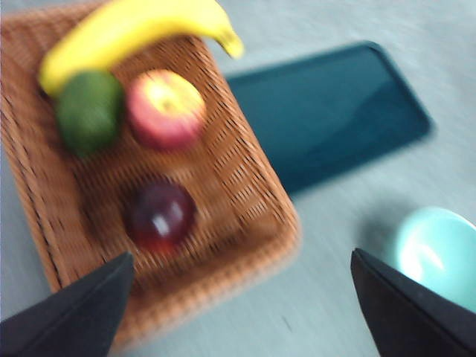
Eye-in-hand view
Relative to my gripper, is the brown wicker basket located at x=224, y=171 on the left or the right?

left

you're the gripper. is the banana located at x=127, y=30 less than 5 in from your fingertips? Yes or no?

No.

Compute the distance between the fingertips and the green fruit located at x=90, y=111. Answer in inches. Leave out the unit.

9.1

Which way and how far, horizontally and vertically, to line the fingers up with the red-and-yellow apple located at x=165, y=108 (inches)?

2.7 to the left / 1.0 up

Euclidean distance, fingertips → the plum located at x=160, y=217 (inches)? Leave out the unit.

6.2

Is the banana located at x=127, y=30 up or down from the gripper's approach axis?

up

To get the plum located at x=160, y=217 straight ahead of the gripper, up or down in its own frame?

down

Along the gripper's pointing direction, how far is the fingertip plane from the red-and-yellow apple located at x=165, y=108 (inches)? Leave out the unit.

7.5

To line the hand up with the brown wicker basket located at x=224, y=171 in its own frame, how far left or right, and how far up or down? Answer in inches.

0.8 to the left / 1.7 down

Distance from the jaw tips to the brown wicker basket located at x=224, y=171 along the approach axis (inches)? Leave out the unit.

8.7

